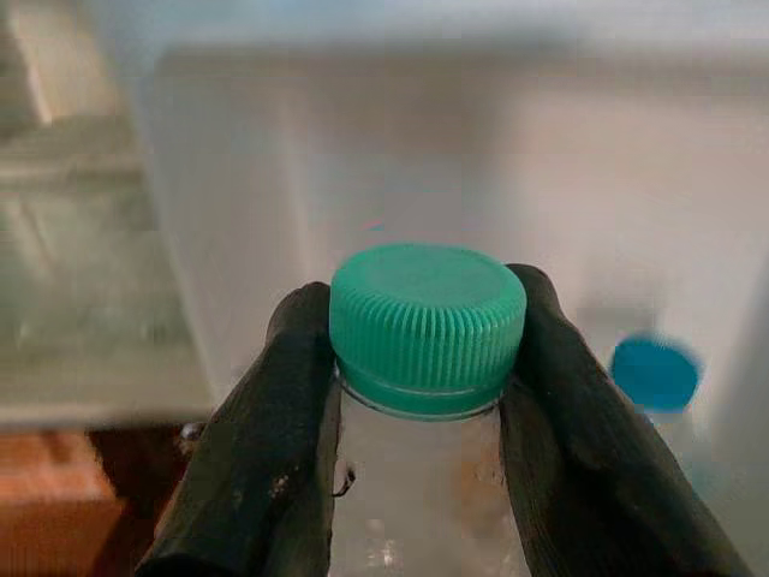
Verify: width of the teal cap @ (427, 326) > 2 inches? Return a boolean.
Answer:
False
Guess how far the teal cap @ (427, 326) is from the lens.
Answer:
6.6 centimeters.
